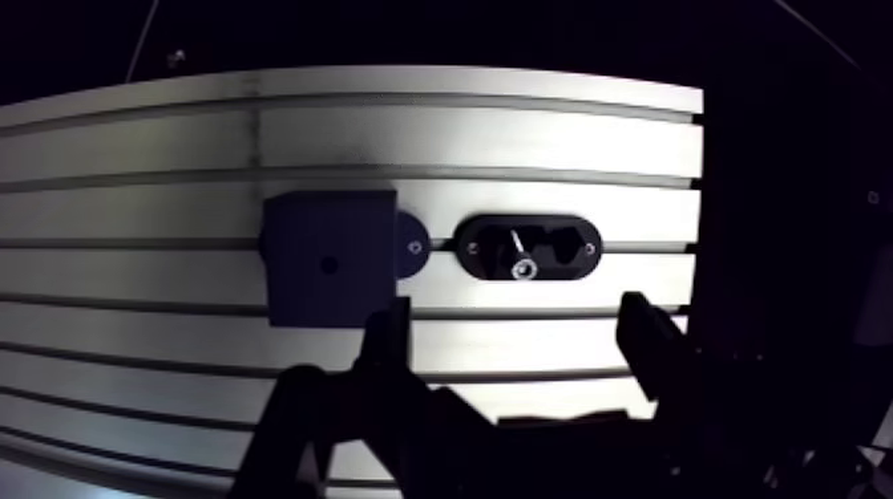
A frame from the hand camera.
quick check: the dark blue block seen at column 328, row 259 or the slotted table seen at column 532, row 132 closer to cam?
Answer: the dark blue block
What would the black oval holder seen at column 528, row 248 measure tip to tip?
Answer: approx. 4.4 in
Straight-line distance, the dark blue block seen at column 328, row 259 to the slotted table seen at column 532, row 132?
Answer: approx. 6.5 in
